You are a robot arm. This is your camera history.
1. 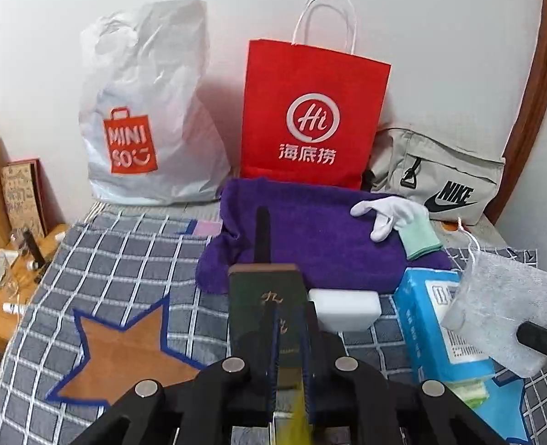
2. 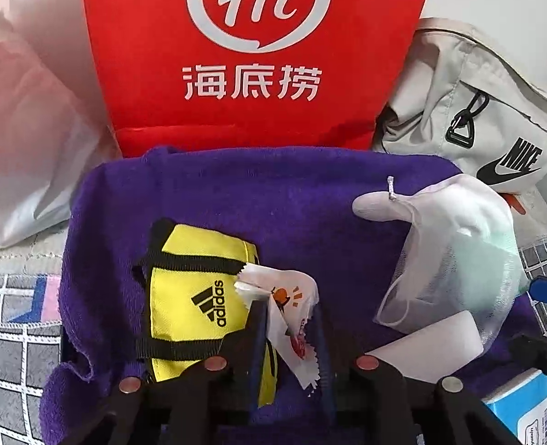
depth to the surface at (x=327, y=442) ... 12.4 centimetres
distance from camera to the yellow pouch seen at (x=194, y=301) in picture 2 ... 13.5 centimetres
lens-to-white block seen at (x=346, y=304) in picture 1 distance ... 27.1 centimetres
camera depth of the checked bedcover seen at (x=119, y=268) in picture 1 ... 33.2 centimetres
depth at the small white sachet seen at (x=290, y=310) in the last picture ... 12.5 centimetres
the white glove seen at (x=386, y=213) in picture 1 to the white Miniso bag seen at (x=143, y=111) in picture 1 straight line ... 38.0 centimetres
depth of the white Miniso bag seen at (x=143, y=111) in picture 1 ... 31.8 centimetres
